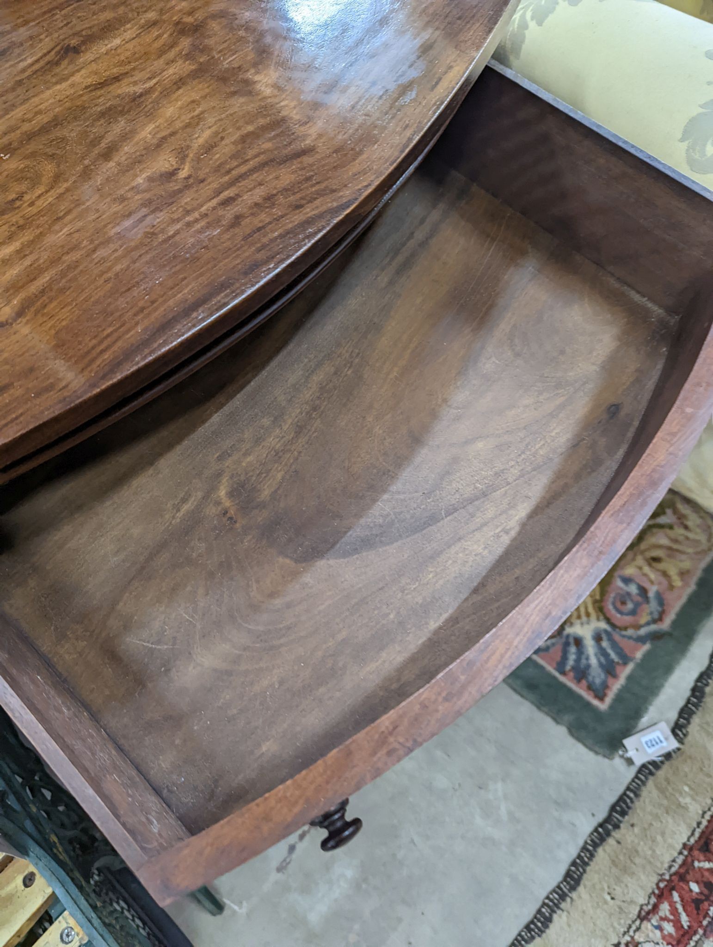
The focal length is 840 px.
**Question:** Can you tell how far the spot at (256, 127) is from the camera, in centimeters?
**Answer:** About 63.4cm.

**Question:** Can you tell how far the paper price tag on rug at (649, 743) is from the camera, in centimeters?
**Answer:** About 94.8cm.

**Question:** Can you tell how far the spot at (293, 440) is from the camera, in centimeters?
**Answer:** About 69.2cm.

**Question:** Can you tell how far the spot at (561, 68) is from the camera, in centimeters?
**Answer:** About 81.6cm.

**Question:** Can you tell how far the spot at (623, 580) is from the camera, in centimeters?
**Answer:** About 102.8cm.

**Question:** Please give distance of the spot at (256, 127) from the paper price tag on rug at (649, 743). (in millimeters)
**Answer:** About 762mm.

